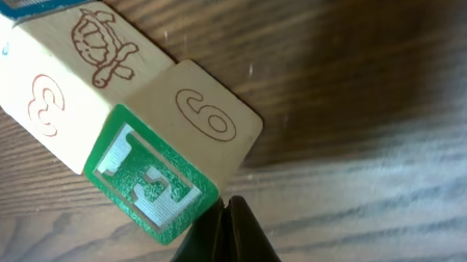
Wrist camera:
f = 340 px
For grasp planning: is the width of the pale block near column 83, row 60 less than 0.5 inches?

Nope

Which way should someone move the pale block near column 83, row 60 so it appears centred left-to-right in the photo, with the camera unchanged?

right

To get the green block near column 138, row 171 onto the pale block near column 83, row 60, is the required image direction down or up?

up

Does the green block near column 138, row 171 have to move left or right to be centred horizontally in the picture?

right

